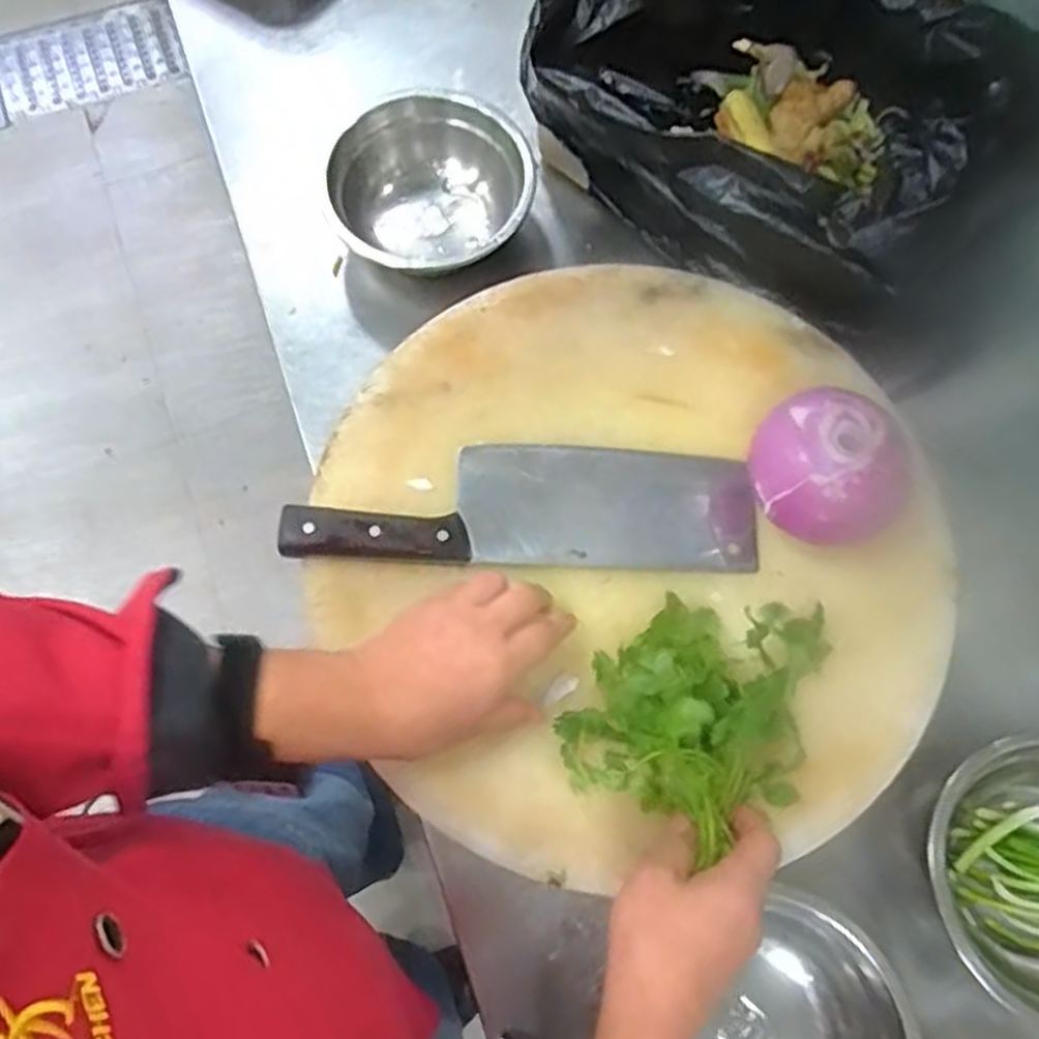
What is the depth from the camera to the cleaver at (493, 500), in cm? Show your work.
Edge pixels: (281, 512), (758, 529)
Real size across the line of sight ≈ 31.1 cm
Size in the image = √((758 − 281)² + (529 − 512)²) = 477 px
Focal length ≈ 820 px
Distance = focal length × real size / size in the image = 820 × 31.1 / 477 = 53.5 cm
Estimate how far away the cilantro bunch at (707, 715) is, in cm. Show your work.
Edge pixels: (695, 607), (695, 871)
Real size across the line of sight ≈ 15.2 cm
Size in the image = 871 − 607 = 264 px
Distance = focal length × real size / size in the image = 820 × 15.2 / 264 = 47.2 cm
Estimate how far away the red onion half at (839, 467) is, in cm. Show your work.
Edge pixels: (746, 464), (911, 464)
Real size across the line of sight ≈ 10.3 cm
Size in the image = 911 − 746 = 165 px
Distance = focal length × real size / size in the image = 820 × 10.3 / 165 = 51.2 cm
